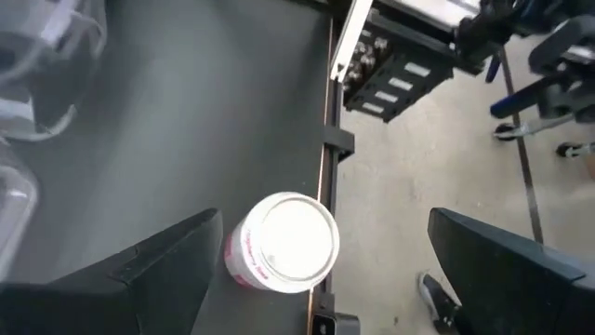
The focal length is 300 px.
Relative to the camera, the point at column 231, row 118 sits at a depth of 13 in.
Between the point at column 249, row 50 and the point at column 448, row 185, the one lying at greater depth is the point at column 448, row 185.
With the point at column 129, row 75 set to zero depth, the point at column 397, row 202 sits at 46 in.
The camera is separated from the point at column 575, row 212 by 78 in.
